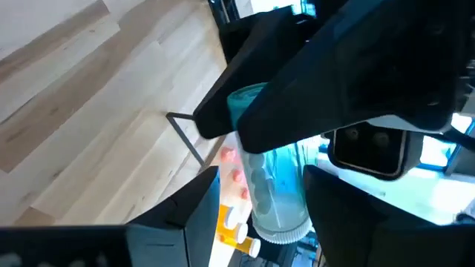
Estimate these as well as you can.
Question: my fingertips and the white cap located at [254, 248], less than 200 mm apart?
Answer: no

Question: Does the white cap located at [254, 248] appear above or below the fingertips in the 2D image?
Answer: below

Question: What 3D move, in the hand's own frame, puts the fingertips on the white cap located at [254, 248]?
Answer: 9 mm right, 242 mm down, 190 mm forward

